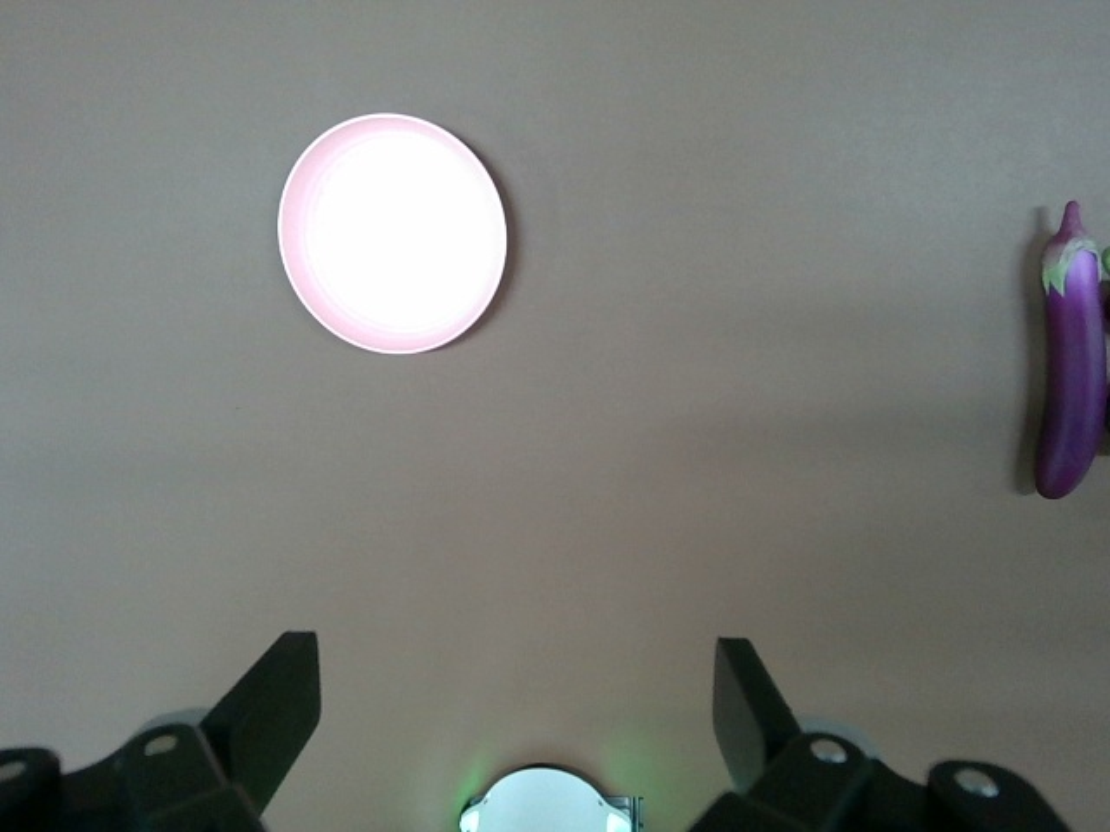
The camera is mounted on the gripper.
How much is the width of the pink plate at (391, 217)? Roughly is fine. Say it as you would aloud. nineteen centimetres
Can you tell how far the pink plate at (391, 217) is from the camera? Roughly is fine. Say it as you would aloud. fifty-eight centimetres
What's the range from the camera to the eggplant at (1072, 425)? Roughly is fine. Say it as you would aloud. fifty-six centimetres
